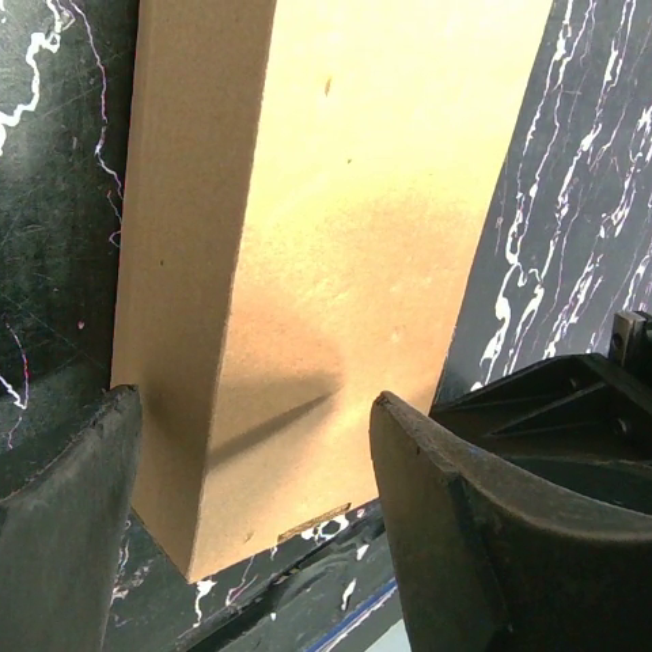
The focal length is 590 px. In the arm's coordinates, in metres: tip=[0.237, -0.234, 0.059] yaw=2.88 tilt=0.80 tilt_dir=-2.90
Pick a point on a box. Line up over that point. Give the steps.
Box: pixel (334, 231)
Going straight down, the gripper lands at: (253, 401)
Error right in the image ≈ 0.014 m
Error up in the image ≈ 0.044 m
Image right, in the arm's axes = (cos(yaw), sin(yaw)) = (cos(2.88), sin(2.88)) = (-0.966, 0.259)
Image up, in the arm's axes = (-sin(yaw), cos(yaw)) = (-0.259, -0.966)
Move = error right × image right + error up × image up = 0.014 × (-0.966, 0.259) + 0.044 × (-0.259, -0.966) = (-0.025, -0.039) m
New position = tip + move = (0.237, -0.234) + (-0.025, -0.039) = (0.212, -0.273) m
Distance to move = √((-0.025)² + (-0.039)²) = 0.046 m
Lined up before moving (within 0.02 m)? 0.046 ≥ 0.02, so no
